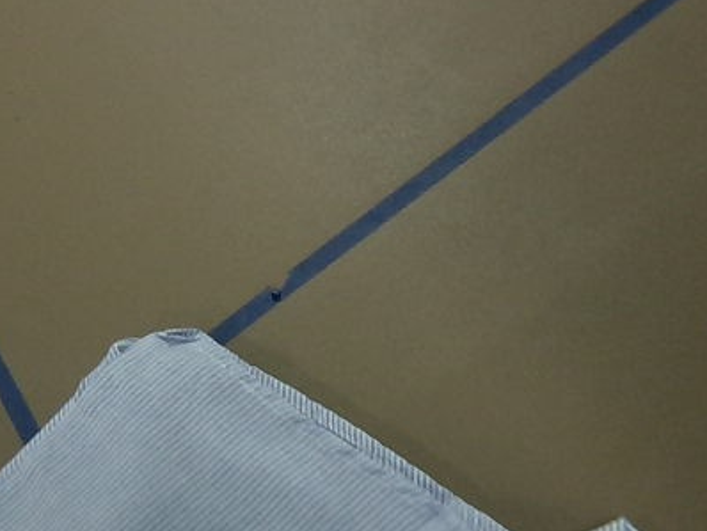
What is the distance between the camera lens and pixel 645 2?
0.39 meters

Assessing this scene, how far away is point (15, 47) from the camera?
472 millimetres

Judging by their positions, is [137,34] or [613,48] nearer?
[613,48]

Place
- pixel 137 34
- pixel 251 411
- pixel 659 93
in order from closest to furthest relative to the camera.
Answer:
pixel 251 411 → pixel 659 93 → pixel 137 34

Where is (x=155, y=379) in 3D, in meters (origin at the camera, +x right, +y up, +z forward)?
(-0.084, -0.048, 0.346)

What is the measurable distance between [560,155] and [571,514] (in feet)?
0.50

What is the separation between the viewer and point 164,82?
0.43 meters

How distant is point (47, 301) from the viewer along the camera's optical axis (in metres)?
0.39

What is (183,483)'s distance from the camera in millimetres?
322

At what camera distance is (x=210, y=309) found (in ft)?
1.21

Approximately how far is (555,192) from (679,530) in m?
0.14

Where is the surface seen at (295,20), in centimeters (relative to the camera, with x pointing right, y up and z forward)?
(-3.0, 12.7, 43.1)

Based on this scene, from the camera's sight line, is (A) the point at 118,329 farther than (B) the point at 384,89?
No

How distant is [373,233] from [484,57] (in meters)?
0.10

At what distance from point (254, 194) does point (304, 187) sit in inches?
0.97

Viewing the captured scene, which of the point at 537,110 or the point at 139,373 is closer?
the point at 139,373

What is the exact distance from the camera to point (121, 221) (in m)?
0.40

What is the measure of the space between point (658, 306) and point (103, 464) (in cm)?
23.2

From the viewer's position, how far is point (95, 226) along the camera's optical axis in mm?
402

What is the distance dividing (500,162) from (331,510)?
16.7 centimetres

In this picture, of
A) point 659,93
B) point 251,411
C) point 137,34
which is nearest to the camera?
point 251,411

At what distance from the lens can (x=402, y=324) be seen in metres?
0.34

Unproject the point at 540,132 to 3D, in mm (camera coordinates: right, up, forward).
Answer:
(83, 59, 369)
